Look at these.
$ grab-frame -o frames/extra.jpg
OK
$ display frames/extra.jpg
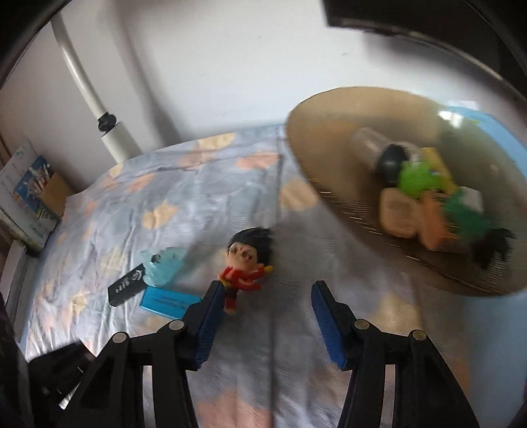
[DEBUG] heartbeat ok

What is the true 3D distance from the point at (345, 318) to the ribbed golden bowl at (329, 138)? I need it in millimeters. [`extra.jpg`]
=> 174 millimeters
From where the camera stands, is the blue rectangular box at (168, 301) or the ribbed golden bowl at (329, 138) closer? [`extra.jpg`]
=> the blue rectangular box
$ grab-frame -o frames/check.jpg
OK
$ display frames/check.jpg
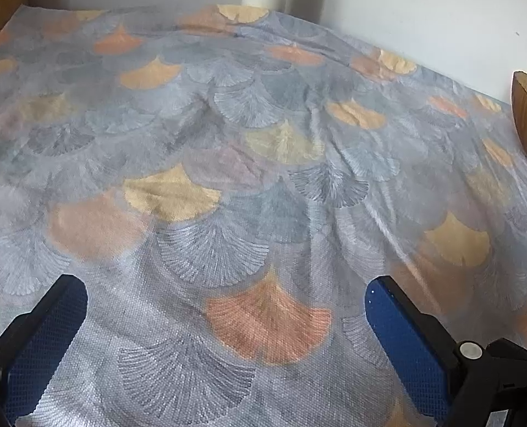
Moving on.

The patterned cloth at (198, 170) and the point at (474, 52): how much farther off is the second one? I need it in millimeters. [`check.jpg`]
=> 174 millimeters
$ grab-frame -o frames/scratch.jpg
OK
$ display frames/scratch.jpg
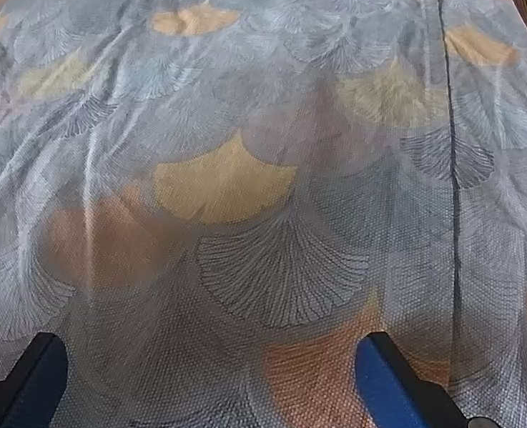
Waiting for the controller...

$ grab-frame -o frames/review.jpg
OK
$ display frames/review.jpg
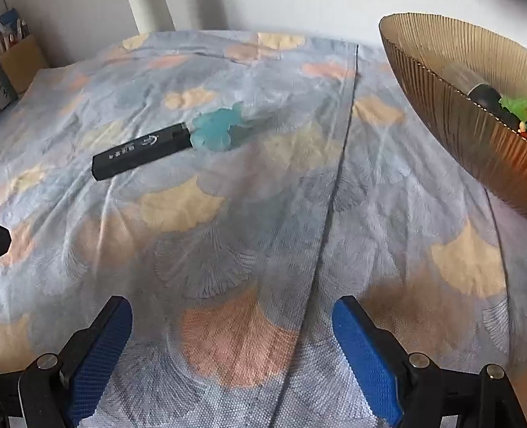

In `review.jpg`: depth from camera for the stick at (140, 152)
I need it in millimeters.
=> 198 millimeters
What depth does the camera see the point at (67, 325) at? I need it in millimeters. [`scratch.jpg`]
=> 133 millimeters
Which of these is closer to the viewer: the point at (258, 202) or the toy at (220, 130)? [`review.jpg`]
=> the point at (258, 202)
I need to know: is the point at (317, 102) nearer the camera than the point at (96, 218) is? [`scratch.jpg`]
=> no
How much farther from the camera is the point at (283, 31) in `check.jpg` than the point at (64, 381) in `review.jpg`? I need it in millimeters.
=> 253 millimeters
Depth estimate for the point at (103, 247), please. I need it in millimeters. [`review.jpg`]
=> 159 millimeters
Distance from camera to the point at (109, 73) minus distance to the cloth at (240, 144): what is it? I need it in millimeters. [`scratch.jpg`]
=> 46 millimeters
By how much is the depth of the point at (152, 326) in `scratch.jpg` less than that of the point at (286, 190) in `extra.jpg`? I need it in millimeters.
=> 71 millimeters
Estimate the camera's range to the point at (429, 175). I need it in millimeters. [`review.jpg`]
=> 171 millimeters
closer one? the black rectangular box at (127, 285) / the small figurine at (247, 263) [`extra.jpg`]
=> the small figurine
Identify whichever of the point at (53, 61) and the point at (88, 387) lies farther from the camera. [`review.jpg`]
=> the point at (53, 61)
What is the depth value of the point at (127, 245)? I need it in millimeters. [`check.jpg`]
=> 158 millimeters
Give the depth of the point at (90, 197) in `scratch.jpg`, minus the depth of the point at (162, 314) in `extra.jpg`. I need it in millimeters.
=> 26 millimeters
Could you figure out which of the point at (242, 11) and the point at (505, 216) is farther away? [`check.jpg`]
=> the point at (242, 11)
